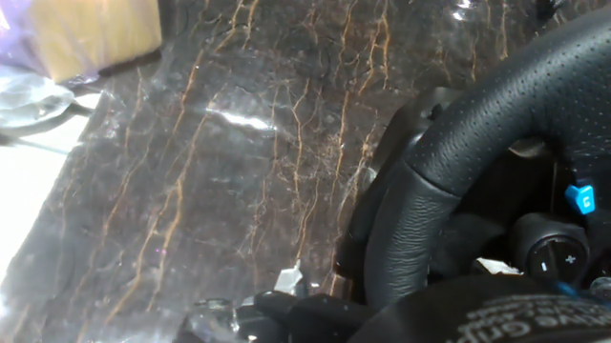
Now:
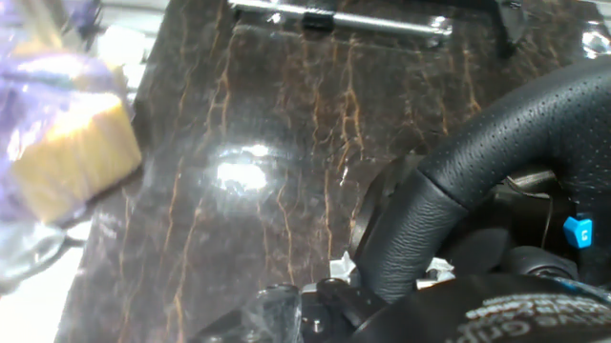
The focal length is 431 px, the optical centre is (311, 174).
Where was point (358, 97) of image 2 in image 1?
[390, 27]
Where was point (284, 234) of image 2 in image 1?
[295, 144]
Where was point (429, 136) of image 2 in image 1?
[456, 79]
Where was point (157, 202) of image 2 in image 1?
[170, 88]
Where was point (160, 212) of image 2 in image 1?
[173, 99]
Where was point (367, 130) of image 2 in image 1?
[394, 61]
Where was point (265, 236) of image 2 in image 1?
[276, 143]
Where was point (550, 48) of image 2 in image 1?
hidden
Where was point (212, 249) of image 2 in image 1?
[221, 143]
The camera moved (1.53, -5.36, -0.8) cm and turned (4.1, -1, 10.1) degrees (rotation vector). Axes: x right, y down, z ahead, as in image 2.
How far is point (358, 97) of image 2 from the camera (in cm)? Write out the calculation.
In image 1: (390, 27)
Lens distortion: small
Without the rotation = (390, 27) rotated by (-4.1, 1, -10.1) degrees = (372, 48)
Parallax in y = 48 - 97 = -49 px
Pixels from centre = 48 - 174 = -126 px
Depth = (focal length * move down - pixels from centre * move ahead) / parallax = (431 * (-5.36) - (-126) * (-0.8)) / (-49) = (-2310.16 - 100.8) / (-49) = -2410.96 / (-49) = 49.2 cm
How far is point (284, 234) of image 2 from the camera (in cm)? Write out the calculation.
In image 1: (295, 144)
Lens distortion: small
Without the rotation = (295, 144) rotated by (-4.1, 1, -10.1) degrees = (300, 177)
Parallax in y = 177 - 234 = -57 px
Pixels from centre = 177 - 174 = 3 px
Depth = (focal length * move down - pixels from centre * move ahead) / parallax = (431 * (-5.36) - 3 * (-0.8)) / (-57) = (-2310.16 - (-2.4)) / (-57) = -2307.76 / (-57) = 40.5 cm
